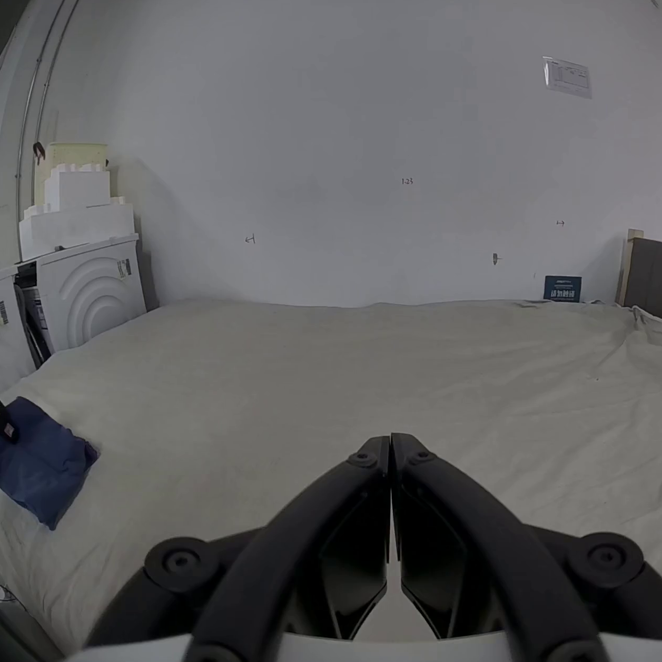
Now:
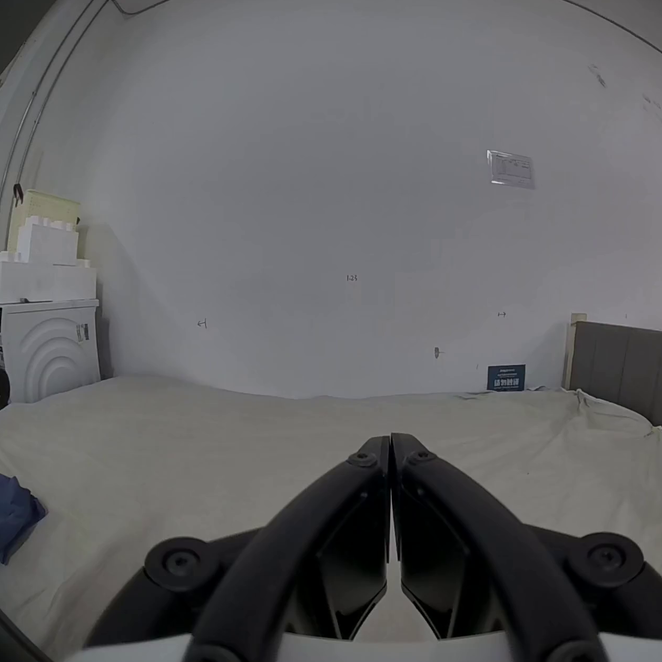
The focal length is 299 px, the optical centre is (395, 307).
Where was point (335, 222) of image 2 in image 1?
[386, 125]
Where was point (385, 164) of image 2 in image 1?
[436, 66]
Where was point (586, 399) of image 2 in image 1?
[643, 316]
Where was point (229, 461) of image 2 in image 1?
[293, 369]
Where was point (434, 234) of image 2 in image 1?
[491, 137]
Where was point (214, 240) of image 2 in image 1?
[257, 153]
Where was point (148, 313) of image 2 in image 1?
[191, 237]
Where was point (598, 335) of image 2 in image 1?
[655, 253]
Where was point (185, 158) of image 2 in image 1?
[216, 78]
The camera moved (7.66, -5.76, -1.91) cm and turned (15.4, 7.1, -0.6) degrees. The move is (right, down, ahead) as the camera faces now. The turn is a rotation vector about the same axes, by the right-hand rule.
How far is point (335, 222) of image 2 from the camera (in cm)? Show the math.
Same point in image 1: (386, 125)
Lens distortion: too large to triangulate
Estimated depth ~ 112.2 cm
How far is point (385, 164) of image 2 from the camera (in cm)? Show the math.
Same point in image 1: (436, 66)
Lens distortion: too large to triangulate
Estimated depth ~ 112.9 cm
